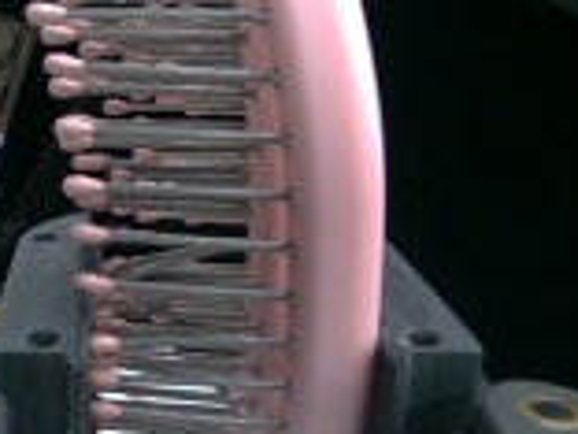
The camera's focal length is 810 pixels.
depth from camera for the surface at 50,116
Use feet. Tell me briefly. Maybe 4.7 feet.
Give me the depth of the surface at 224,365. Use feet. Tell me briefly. Roughly 0.3 feet.
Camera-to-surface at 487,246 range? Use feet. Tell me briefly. About 4.0 feet.
